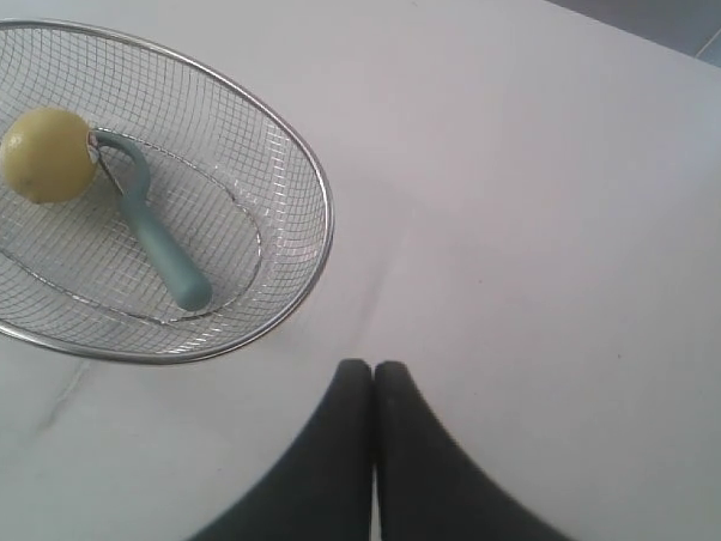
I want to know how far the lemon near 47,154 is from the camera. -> Roughly 37.0 centimetres.
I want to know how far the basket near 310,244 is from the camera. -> Roughly 40.1 centimetres.
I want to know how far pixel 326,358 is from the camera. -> Roughly 41.3 centimetres.
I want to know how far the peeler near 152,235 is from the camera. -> Roughly 40.6 centimetres.
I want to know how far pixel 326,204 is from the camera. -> Roughly 38.3 centimetres.
